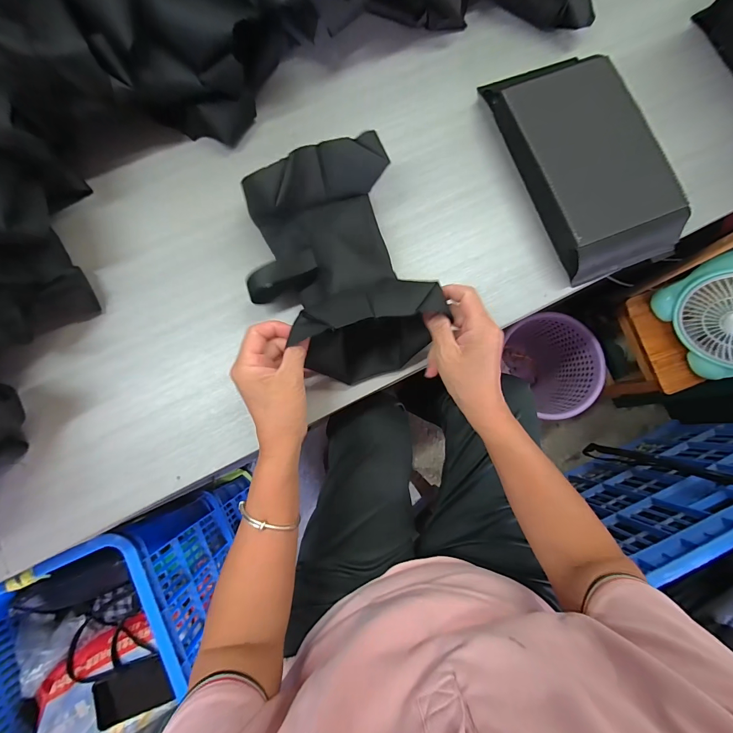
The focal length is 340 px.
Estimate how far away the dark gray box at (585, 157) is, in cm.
43.7
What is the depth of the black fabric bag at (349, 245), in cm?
36.6
